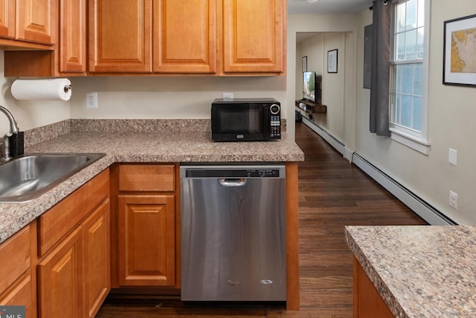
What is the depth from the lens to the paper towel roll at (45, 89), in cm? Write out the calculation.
Edge pixels: (10, 89), (71, 89)
True size parallel to the image plane ≈ 33.6 cm
Size in pixels = 71 - 10 = 61 px
Focal length ≈ 400 px
Depth = focal length * true size / size in pixels = 400 * 33.6 / 61 = 220.3 cm
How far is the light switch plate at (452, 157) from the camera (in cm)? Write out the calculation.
Edge pixels: (452, 148), (452, 164)
True size parallel to the image plane ≈ 13.6 cm
Size in pixels = 164 - 148 = 16 px
Depth = focal length * true size / size in pixels = 400 * 13.6 / 16 = 340.0 cm
